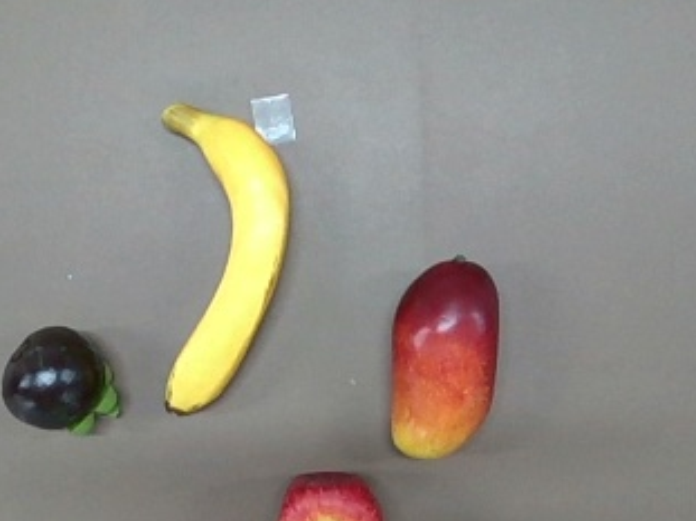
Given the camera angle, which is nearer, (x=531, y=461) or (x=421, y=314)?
(x=421, y=314)

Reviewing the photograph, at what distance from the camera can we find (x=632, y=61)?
550mm

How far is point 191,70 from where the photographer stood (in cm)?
54.9

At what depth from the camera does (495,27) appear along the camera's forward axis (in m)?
0.55

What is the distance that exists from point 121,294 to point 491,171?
0.807 ft

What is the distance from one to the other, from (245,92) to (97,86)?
0.09 meters

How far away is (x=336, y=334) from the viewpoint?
552 millimetres

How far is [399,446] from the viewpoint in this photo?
1.707ft

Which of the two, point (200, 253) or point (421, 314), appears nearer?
point (421, 314)

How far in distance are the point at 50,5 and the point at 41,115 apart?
0.223 ft

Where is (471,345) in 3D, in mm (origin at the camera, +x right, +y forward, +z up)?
(70, 494, -49)

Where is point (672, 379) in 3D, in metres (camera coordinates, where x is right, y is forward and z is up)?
(0.206, 0.552, -0.076)

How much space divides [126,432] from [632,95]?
384 mm

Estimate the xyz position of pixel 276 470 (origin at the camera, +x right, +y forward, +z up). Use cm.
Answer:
(-4.7, 55.2, -13.6)

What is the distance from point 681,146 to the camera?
55.1 cm

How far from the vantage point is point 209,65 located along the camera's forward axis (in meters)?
0.55

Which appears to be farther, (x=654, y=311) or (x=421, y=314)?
(x=654, y=311)

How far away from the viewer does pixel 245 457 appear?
0.55 m

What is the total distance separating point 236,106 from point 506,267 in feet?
0.65

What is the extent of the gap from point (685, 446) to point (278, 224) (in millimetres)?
295

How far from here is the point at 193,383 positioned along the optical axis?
51.9cm
